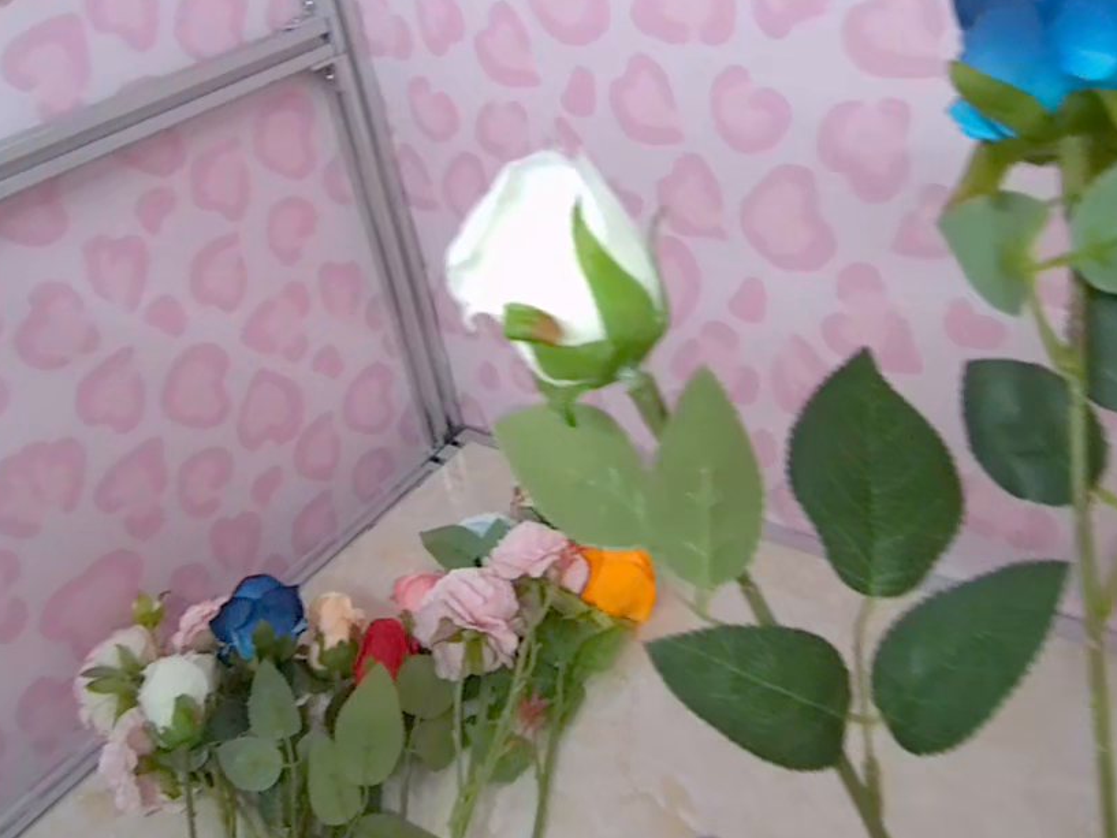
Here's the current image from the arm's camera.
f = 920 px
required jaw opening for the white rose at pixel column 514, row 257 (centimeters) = 5.4
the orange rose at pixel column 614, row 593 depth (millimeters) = 673
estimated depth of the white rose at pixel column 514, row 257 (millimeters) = 228
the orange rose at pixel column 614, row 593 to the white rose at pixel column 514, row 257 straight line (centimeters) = 48.6
